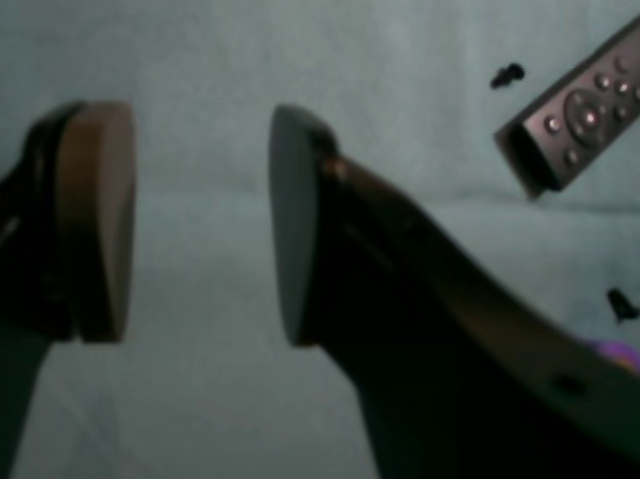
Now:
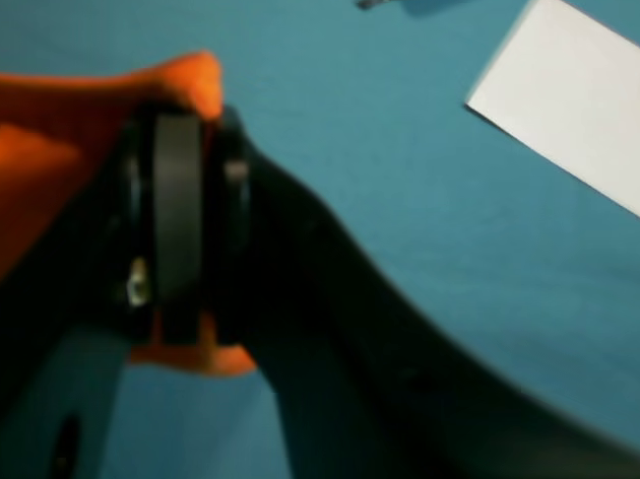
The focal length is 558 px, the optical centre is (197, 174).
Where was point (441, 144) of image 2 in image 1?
out of view
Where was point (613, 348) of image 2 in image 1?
out of view
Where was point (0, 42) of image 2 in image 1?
out of view
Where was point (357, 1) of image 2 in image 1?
out of view
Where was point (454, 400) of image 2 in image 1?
on the gripper
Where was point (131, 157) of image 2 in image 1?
on the gripper
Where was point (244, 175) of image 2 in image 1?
on the gripper
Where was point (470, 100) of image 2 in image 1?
out of view
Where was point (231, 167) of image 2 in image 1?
on the gripper
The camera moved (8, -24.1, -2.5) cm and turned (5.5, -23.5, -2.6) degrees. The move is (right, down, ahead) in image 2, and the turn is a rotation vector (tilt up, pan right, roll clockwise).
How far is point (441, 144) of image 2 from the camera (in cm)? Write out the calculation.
Same point in image 1: out of view, so can't triangulate
Estimated depth ≈ 26.8 cm
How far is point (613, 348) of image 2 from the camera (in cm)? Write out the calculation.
Same point in image 1: out of view, so can't triangulate
Estimated depth ≈ 24.7 cm
